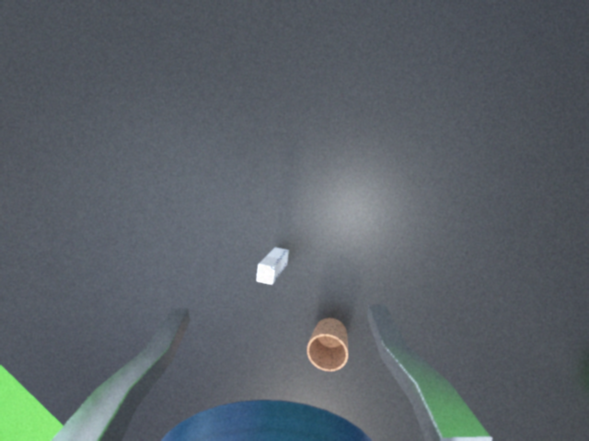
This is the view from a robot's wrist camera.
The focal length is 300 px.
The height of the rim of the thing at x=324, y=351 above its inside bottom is 3.6 centimetres.
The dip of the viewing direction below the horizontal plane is 73°.
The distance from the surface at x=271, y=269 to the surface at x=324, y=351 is 13.1 centimetres.
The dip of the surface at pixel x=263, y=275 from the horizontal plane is 0°.
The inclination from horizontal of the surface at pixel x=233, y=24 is 0°.
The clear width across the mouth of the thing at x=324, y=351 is 3.9 centimetres.
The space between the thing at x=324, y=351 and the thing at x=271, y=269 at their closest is 7.4 centimetres.
